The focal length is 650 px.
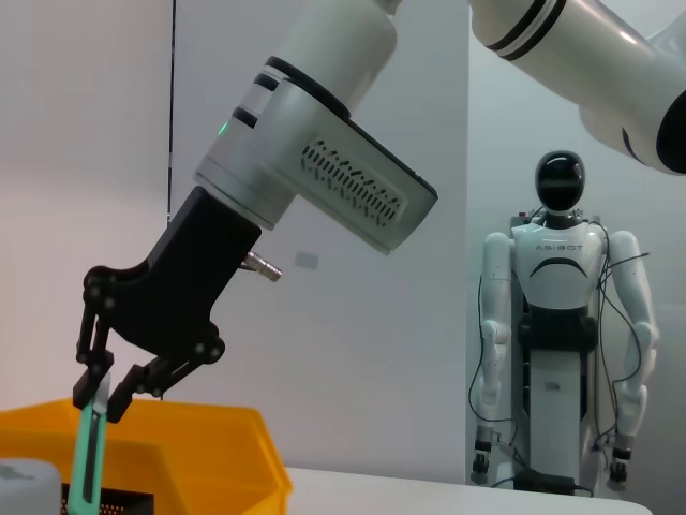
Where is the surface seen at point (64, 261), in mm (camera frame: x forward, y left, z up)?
(701, 288, -1)

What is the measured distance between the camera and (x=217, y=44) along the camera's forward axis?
0.88 m

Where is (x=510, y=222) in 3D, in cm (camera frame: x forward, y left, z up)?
(261.1, -69.7, 15.1)

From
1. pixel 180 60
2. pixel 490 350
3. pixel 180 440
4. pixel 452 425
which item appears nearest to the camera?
pixel 180 440

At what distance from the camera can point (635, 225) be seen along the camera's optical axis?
2.54 meters

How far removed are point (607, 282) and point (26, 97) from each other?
2110mm

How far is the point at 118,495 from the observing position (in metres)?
0.36

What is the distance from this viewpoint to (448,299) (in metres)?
0.80

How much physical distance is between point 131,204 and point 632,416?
1846mm

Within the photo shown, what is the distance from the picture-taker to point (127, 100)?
80.3 centimetres

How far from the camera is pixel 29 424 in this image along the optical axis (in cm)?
53.8

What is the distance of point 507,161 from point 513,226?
27.4 cm

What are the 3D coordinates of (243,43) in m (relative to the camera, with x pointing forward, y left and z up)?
(0.873, 0.122, 0.289)

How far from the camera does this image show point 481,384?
7.537 feet

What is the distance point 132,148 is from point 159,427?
38.9 centimetres

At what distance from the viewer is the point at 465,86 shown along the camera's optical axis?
0.80 m

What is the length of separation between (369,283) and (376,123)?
20.2cm

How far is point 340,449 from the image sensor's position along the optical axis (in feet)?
2.67

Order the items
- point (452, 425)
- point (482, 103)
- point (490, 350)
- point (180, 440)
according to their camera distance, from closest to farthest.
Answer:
point (180, 440)
point (452, 425)
point (490, 350)
point (482, 103)

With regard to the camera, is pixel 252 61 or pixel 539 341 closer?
pixel 252 61

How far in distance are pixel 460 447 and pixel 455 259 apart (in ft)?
0.74

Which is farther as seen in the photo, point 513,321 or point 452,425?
point 513,321

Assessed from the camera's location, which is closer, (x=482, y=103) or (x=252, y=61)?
(x=252, y=61)
